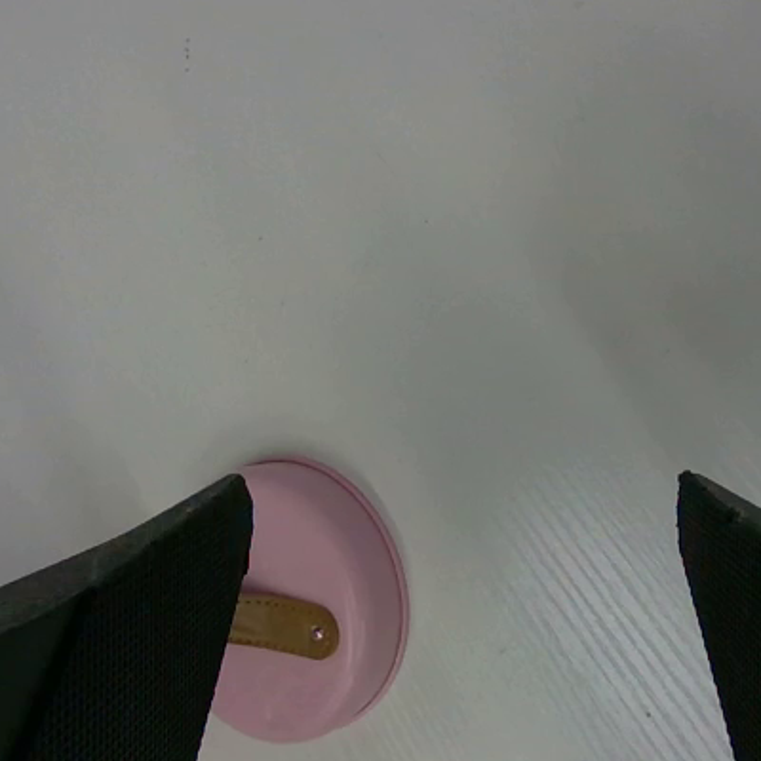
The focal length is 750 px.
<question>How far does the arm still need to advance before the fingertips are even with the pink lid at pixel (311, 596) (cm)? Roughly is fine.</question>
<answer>The pink lid at pixel (311, 596) is 3 cm ahead.</answer>
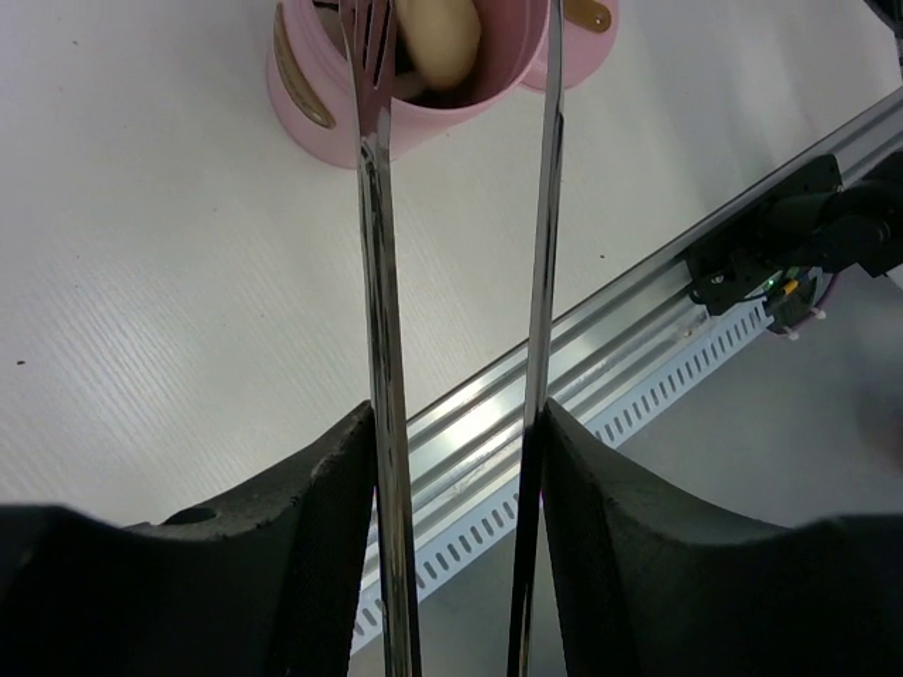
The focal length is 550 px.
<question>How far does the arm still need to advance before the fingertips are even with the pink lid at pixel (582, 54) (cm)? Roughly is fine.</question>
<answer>The pink lid at pixel (582, 54) is 33 cm ahead.</answer>
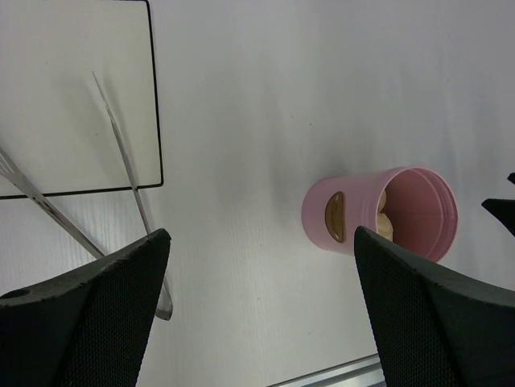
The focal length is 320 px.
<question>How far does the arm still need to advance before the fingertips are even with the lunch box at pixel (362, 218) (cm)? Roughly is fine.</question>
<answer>The lunch box at pixel (362, 218) is 10 cm ahead.</answer>
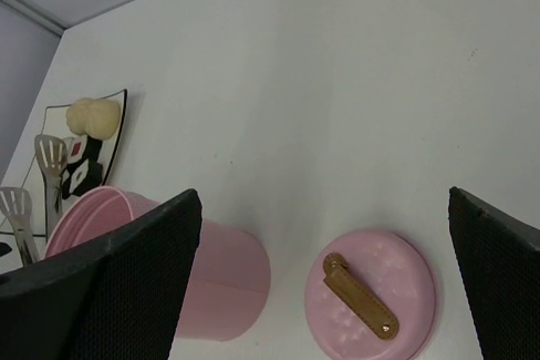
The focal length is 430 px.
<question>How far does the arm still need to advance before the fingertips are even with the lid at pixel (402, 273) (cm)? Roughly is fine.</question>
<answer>The lid at pixel (402, 273) is 5 cm ahead.</answer>
